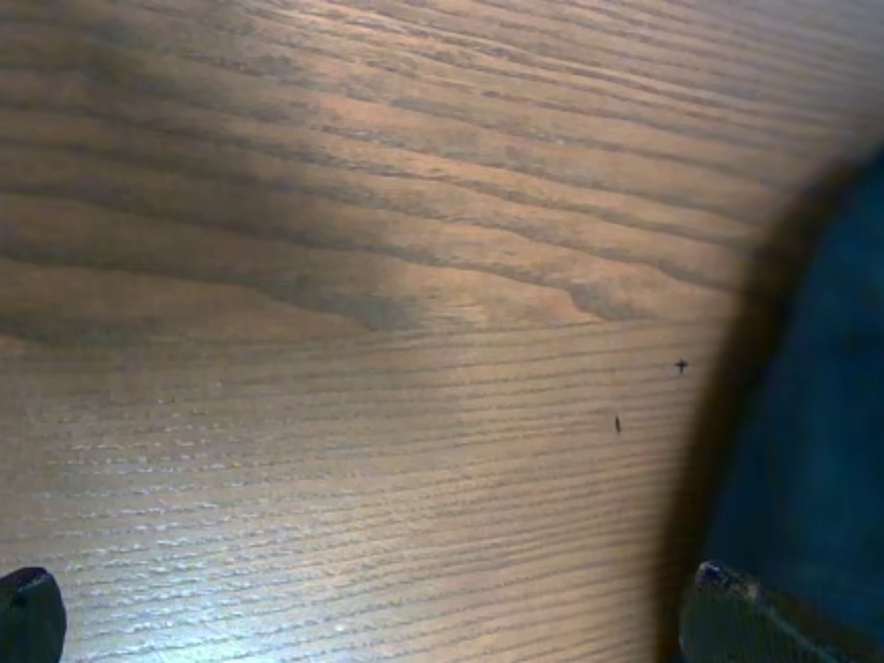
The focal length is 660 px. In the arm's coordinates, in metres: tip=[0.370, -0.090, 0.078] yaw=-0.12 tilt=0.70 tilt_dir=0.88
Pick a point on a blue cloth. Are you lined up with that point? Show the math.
Blue cloth: at (868, 499)
Spot straight below the gripper: (234, 529)
Error right in the image: about 0.195 m
Error up in the image: about 0.005 m
Image right, in the arm's axes = (cos(yaw), sin(yaw)) = (cos(-0.12), sin(-0.12)) = (0.993, -0.120)
Image up, in the arm's axes = (-sin(yaw), cos(yaw)) = (0.120, 0.993)
Move = error right * image right + error up * image up = 0.195 * (0.993, -0.120) + 0.005 * (0.120, 0.993) = (0.194, -0.018) m
Goal = tip + move = (0.370, -0.090) + (0.194, -0.018) = (0.564, -0.108) m
Length of the move = sqrt(0.194^2 + (-0.018)^2) = 0.195 m
Lined up (within 0.02 m)? 0.195 >= 0.02, so no
